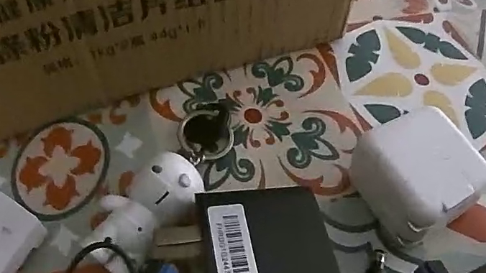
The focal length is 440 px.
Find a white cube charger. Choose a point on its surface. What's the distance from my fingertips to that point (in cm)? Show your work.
Where the fingertips would meet: at (293, 270), depth ≈ 13.1 cm
White cube charger: at (416, 170), depth ≈ 15.5 cm
Forward = object depth - fingertip depth = 15.5 - 13.1 = 2.4 cm
Right of the fingertips ≈ 4.4 cm
Down from the fingertips ≈ -2.9 cm
Straight-line distance = sqrt(forward^2 + right^2 + down^2) = sqrt(2.4^2 + 4.4^2 + (-2.9)^2) = 5.8 cm
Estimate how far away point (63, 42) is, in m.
0.151
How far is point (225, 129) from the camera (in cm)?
18.9
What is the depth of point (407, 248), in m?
0.169
